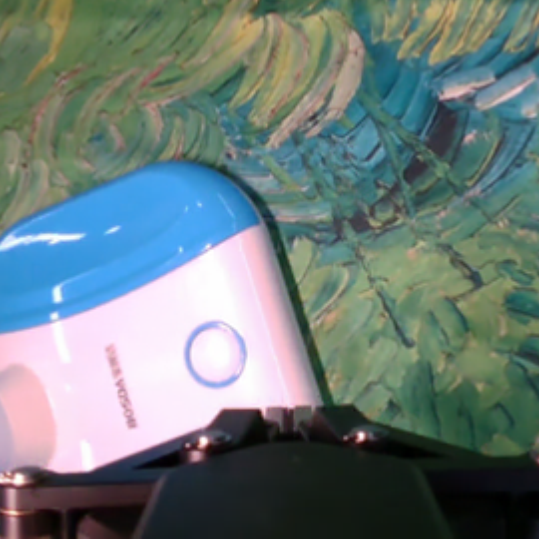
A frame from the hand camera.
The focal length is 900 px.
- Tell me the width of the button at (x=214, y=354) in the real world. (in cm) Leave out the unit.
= 2.5
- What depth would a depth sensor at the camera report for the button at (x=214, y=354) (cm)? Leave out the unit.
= 36.2
